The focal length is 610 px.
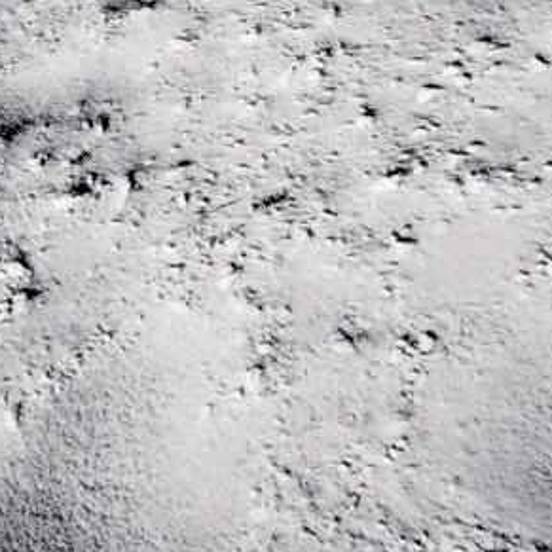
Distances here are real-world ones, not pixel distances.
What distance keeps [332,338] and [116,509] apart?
2.45ft

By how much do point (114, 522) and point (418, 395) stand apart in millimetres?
869

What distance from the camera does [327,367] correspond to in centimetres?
165

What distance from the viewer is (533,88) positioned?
2089mm

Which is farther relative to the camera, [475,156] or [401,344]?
[475,156]

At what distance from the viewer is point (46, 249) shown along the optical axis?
248 centimetres

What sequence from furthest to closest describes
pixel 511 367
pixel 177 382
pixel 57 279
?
pixel 57 279, pixel 177 382, pixel 511 367

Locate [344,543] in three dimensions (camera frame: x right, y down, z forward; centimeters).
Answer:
(16, 62, 130)

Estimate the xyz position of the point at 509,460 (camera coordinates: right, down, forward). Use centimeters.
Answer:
(54, 42, 129)

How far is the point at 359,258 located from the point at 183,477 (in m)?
0.82

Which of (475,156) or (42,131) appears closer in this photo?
(475,156)

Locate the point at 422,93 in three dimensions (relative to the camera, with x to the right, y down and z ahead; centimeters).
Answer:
(53, -61, 226)

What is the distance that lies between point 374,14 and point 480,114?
0.84 metres

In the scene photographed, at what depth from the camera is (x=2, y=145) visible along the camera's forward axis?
10.2ft

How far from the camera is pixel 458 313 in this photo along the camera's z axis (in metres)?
1.60

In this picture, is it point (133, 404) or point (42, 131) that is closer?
point (133, 404)

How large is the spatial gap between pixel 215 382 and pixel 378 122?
3.62 feet

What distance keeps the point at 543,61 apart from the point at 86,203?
5.73 ft

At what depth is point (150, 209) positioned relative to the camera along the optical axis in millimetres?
2401

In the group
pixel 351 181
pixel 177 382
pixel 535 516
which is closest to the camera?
pixel 535 516

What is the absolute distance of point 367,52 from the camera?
255cm

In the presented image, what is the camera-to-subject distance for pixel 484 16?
2.44 metres

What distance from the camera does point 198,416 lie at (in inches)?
66.9
